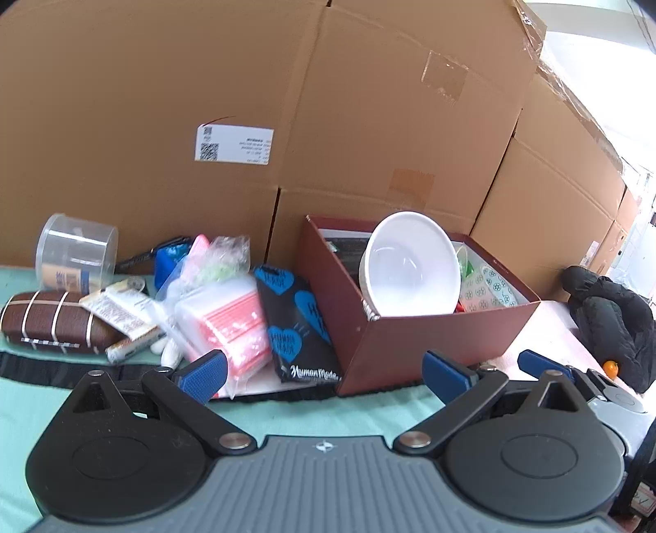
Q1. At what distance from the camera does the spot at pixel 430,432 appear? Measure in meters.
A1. About 0.063 meters from the camera.

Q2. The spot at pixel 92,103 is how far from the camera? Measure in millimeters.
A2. Maybe 204 millimeters.

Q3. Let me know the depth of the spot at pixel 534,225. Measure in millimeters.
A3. Its depth is about 510 millimeters.

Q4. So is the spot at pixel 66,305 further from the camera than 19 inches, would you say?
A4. no

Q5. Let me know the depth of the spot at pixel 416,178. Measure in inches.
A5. Close to 14.9 inches.

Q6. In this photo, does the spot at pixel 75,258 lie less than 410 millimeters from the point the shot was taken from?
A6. yes

